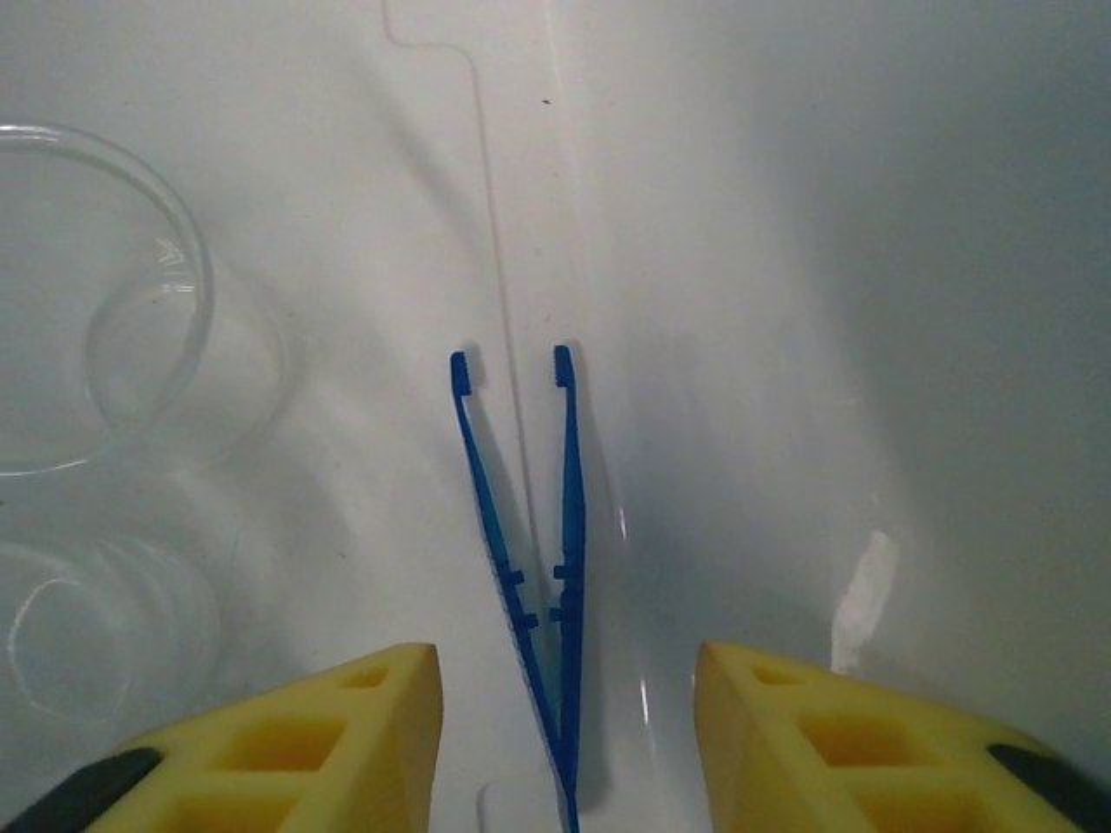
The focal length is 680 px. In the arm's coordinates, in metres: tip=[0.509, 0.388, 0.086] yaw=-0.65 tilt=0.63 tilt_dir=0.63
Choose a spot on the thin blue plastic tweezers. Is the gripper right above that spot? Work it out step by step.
Thin blue plastic tweezers: at (561, 733)
Where the gripper would land: (511, 616)
Offset right in the picture ≈ 0.011 m
Offset up in the picture ≈ -0.026 m
Picture right, in the arm's axes = (cos(yaw), sin(yaw)) = (cos(-0.65), sin(-0.65)) = (0.796, -0.605)
Picture up, in the arm's axes = (-sin(yaw), cos(yaw)) = (0.605, 0.796)
Move = offset right * picture right + offset up * picture up = 0.011 * (0.796, -0.605) + (-0.026) * (0.605, 0.796) = (-0.007, -0.027) m
Target = tip + move = (0.509, 0.388) + (-0.007, -0.027) = (0.502, 0.361) m
Distance to move = sqrt((-0.007)^2 + (-0.027)^2) = 0.028 m
Lined up (within 0.02 m)? 0.028 >= 0.02, so no
